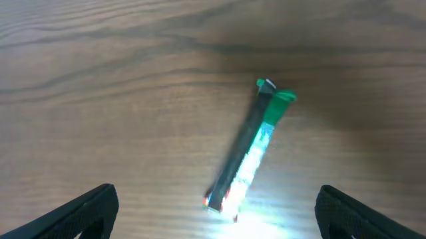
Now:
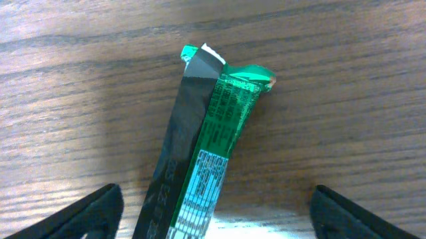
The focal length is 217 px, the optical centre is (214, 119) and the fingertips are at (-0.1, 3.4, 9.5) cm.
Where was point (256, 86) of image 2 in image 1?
[287, 99]
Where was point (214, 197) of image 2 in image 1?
[265, 142]
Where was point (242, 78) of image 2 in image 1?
[282, 95]
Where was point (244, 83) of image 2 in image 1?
[283, 97]
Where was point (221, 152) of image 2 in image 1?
[270, 124]
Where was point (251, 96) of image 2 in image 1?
[285, 103]
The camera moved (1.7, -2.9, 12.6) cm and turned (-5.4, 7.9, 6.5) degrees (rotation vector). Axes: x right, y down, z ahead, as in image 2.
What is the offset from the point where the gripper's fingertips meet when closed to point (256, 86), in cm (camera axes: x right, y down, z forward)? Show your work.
Match in image 1: (287, 99)
Lens distortion: small, but the point shifts too little to triangulate reliably
Depth by eye ≈ 8.3 cm
Right of the camera = (x - centre x) × depth / focal length = (256 - 214) × 8.3 / 217 = 1.6 cm
Down from the camera = (y - centre y) × depth / focal length = (86 - 119) × 8.3 / 217 = -1.3 cm
From the fingertips = (right, down, depth) - fingertips = (1.6, -1.3, 8.3) - (-0.1, 3.4, 9.5) = (1.7, -4.7, -1.2) cm
Between the fingers? no
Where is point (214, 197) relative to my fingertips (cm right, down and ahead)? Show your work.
Match in image 1: (265, 142)
Lens distortion: small
With the camera's turn undone = (265, 142) rotated by (5.4, -7.9, -6.5) degrees = (235, 117)
Parallax in y = 117 - 197 = -80 px
Pixels from centre = 117 - 119 = -2 px
Depth = (focal length × move down - pixels from centre × move ahead) / parallax = (217 × (-2.9) - (-2) × 12.6) / (-80) = (-629.3 - (-25.2)) / (-80) = -604.1 / (-80) = 7.6 cm
Right of the camera = (x - centre x) × depth / focal length = (214 - 214) × 7.6 / 217 = 0.0 cm
Down from the camera = (y - centre y) × depth / focal length = (197 - 119) × 7.6 / 217 = 2.7 cm
From the fingertips = (right, down, depth) - fingertips = (0.0, 2.7, 7.6) - (-0.1, 3.4, 9.5) = (0.1, -0.7, -1.9) cm
Between the fingers? maybe
